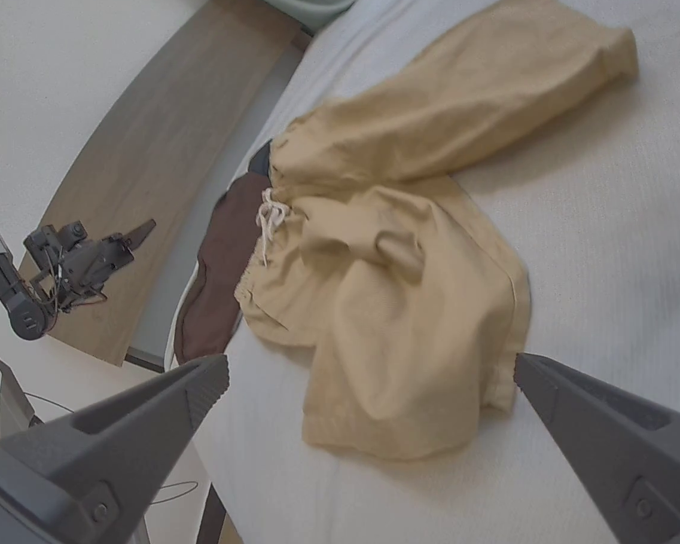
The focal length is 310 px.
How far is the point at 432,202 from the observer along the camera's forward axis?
0.696 feet

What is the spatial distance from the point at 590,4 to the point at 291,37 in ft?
4.289

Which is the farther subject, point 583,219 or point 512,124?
point 512,124

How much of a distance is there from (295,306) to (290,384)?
8.0 centimetres

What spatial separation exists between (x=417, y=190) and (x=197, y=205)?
0.896m

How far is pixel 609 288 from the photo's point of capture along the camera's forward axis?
11.5 centimetres

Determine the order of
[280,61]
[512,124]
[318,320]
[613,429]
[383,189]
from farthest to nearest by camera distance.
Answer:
[280,61] > [318,320] > [383,189] > [512,124] > [613,429]

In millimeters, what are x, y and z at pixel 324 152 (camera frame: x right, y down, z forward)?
(-18, -127, 315)

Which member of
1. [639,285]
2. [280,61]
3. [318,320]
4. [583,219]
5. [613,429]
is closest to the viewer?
[613,429]

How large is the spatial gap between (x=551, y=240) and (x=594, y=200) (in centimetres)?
3.3

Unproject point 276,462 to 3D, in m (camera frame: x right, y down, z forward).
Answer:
(-0.060, 0.179, 0.274)

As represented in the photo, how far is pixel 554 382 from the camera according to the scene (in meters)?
0.073

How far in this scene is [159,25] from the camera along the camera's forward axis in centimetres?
84.2

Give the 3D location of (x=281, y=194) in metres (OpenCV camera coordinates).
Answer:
(-0.085, -0.109, 0.434)

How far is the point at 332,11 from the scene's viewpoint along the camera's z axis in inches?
36.75

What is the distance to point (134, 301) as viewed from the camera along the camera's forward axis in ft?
2.762

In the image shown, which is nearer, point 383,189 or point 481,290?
point 481,290

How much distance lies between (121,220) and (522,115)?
102.2 cm

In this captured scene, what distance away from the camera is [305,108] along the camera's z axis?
2.096 ft

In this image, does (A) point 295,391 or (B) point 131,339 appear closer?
(A) point 295,391

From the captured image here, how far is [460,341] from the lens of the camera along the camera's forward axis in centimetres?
14.4

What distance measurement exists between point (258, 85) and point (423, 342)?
1199 mm

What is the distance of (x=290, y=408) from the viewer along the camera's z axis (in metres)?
0.288
